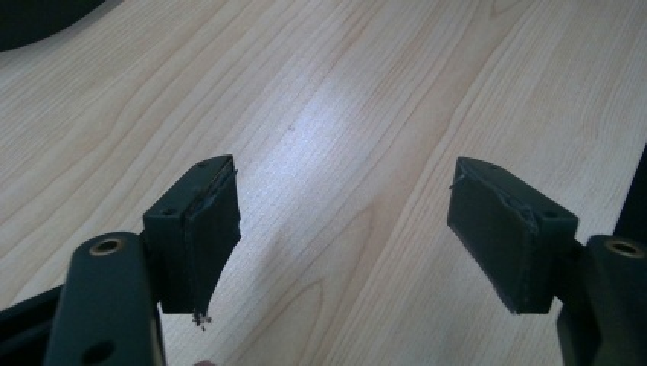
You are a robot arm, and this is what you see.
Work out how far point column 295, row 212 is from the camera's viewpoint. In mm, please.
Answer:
149 mm
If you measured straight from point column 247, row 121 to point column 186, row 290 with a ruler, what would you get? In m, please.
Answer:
0.105 m
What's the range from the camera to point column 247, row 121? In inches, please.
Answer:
6.4 in
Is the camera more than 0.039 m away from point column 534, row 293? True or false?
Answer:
True
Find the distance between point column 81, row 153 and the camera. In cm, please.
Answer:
15.4 cm
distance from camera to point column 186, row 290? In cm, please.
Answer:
7.4 cm
